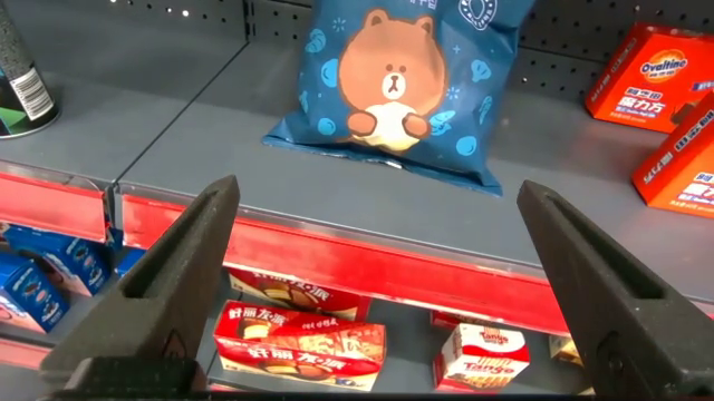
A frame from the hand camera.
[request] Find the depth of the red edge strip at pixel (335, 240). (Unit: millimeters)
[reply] The camera is 265 mm from the red edge strip at pixel (335, 240).
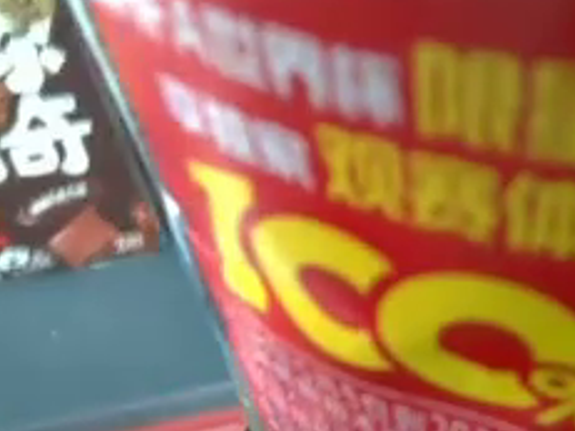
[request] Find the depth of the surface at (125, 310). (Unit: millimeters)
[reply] The camera is 343 mm from the surface at (125, 310).
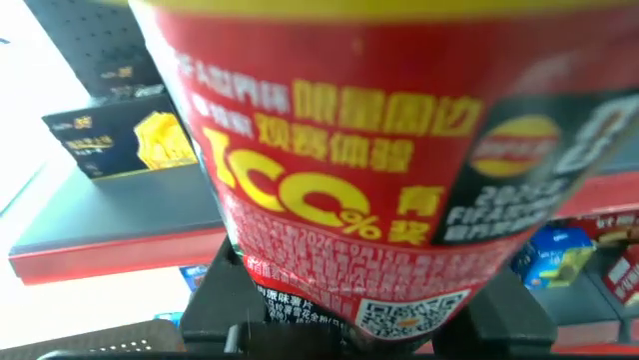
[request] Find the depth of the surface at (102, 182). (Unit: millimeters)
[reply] The camera is 430 mm from the surface at (102, 182).
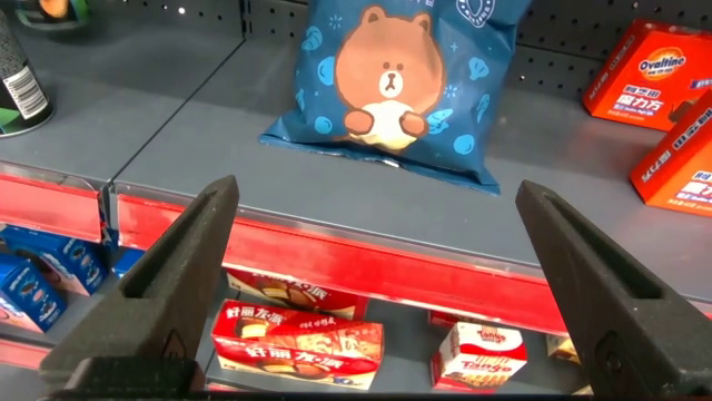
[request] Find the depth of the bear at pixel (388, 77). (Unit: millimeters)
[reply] The camera is 272 mm from the bear at pixel (388, 77).
